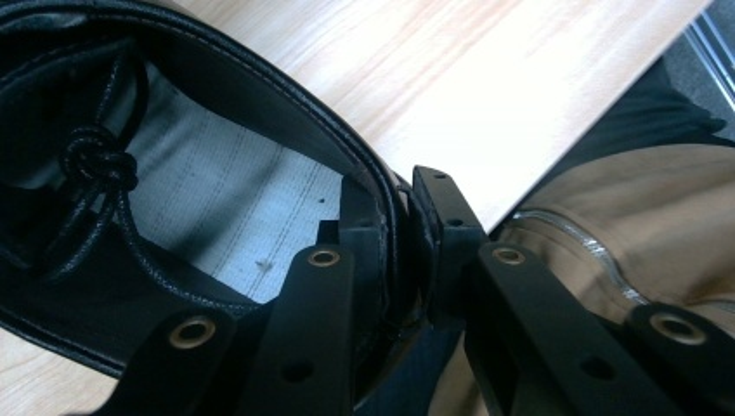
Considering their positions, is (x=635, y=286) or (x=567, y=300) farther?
(x=635, y=286)

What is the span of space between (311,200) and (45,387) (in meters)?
0.155

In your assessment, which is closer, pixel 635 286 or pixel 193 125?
pixel 193 125

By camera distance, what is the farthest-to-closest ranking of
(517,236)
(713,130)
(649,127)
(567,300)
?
(713,130) → (649,127) → (517,236) → (567,300)

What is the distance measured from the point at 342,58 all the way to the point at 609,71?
6.37 inches

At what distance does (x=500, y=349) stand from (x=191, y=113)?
6.90 inches

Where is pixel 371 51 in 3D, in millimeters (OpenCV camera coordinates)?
(2, -83, 199)

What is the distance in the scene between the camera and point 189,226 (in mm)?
188

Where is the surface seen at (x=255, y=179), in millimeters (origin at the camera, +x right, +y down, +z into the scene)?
(-57, -15, 192)

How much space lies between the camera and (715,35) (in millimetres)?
941

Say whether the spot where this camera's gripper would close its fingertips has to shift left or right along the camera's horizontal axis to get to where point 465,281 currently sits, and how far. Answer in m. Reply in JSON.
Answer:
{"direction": "right", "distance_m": 0.017}

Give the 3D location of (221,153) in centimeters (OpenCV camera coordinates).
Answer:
(-7.3, -2.7, 18.8)

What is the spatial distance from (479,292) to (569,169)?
246 mm

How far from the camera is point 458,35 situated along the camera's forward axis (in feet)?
0.679

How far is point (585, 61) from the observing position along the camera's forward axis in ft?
0.729

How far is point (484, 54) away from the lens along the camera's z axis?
8.28 inches

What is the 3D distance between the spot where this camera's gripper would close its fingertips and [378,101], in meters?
0.107

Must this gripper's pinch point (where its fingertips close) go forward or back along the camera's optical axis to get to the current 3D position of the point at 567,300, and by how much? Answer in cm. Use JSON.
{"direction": "back", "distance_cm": 4.4}

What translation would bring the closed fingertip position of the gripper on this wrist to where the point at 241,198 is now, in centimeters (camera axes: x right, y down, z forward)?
(-6.9, 0.0, 8.4)

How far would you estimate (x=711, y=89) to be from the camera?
37.02 inches

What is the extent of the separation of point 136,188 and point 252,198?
0.055 metres

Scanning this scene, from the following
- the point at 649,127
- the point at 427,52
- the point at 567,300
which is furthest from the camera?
the point at 649,127

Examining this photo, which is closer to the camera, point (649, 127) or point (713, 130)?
point (649, 127)

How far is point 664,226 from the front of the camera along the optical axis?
215mm

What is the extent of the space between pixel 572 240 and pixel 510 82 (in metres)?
0.100

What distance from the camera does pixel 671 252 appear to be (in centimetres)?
21.4

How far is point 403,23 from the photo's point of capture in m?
0.201
